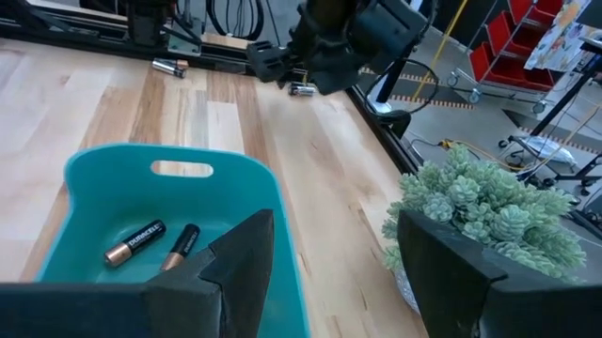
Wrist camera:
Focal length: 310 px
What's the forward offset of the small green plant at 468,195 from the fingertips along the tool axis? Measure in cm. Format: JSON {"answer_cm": 9.9}
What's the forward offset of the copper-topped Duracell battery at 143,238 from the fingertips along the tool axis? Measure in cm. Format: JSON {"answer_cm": 11.3}
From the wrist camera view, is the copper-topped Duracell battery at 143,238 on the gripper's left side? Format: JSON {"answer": true}
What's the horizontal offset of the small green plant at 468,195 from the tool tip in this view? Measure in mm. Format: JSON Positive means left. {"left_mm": -105}
